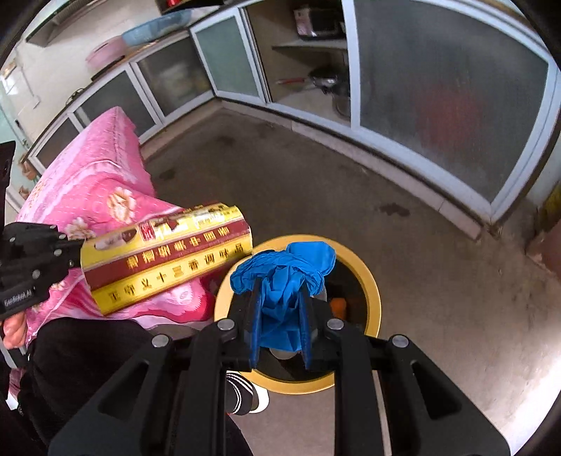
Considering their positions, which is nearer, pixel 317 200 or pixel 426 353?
pixel 426 353

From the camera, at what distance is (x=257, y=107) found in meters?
1.108

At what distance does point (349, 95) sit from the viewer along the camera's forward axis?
732 millimetres

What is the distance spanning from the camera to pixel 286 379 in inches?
11.11

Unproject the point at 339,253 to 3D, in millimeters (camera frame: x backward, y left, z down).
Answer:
(-365, -103, 44)

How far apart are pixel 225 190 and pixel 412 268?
778 mm

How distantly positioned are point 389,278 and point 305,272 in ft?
1.827

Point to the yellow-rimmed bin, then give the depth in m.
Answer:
(369, 279), 0.329 m

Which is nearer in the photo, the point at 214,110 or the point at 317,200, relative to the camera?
the point at 317,200

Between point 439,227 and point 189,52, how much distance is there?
5.632ft

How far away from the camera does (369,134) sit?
2.212 ft

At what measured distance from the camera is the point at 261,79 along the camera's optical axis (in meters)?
0.869

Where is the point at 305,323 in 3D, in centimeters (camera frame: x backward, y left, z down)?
(-8.2, -1.0, 3.9)

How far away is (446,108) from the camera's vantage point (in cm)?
37.7

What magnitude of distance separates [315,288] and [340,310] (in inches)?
14.49

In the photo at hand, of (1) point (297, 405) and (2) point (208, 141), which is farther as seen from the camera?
(2) point (208, 141)

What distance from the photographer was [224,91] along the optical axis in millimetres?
1208

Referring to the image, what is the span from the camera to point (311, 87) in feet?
3.395
